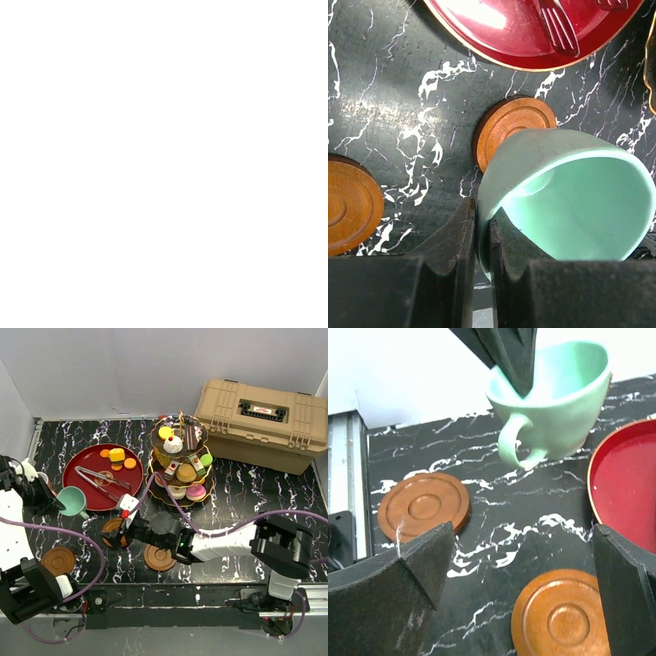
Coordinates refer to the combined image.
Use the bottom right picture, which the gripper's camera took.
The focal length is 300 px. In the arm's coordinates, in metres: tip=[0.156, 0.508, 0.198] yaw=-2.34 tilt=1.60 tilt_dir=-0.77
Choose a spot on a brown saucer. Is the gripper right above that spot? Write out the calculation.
Brown saucer: at (562, 620)
Spot straight below the gripper: (525, 632)
Gap right in the picture ≈ 0.035 m
Gap up in the picture ≈ 0.011 m
Picture right, in the arm's axes = (cos(yaw), sin(yaw)) = (cos(-2.34), sin(-2.34)) = (-0.696, -0.718)
Picture up, in the arm's axes = (-sin(yaw), cos(yaw)) = (0.718, -0.696)
Move = gap right · picture right + gap up · picture up = 0.035 · (-0.696, -0.718) + 0.011 · (0.718, -0.696) = (-0.016, -0.033) m
New position = tip + move = (0.156, 0.508) + (-0.016, -0.033) = (0.140, 0.475) m
Distance to move = √((-0.016)² + (-0.033)²) = 0.037 m
Lined up (within 0.02 m)? 0.037 ≥ 0.02, so no
